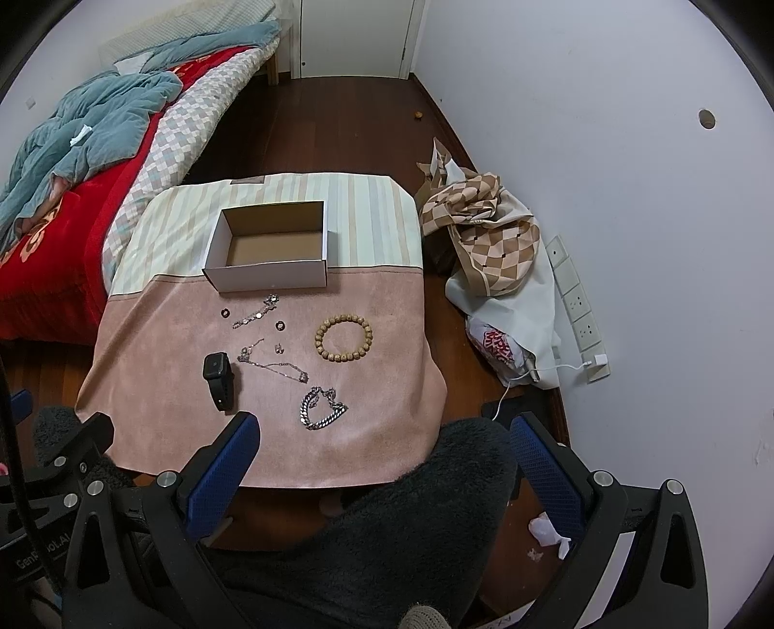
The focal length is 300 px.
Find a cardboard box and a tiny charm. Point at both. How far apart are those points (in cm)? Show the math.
Cardboard box: pixel (261, 247), depth ≈ 45.9 cm
Tiny charm: pixel (310, 400), depth ≈ 37.6 cm
Difference in the image plane ≈ 25.4 cm
Depth difference = 45.9 − 37.6 = 8.3 cm
Straight-line distance = √(difference in the image plane² + depth difference²) = √(25.4² + 8.3²) = 26.7 cm
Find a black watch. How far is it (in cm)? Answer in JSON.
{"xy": [218, 374], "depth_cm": 32.7}
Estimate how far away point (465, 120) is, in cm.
119.9
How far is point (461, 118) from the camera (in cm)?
123.4
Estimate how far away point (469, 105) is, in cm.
111.5
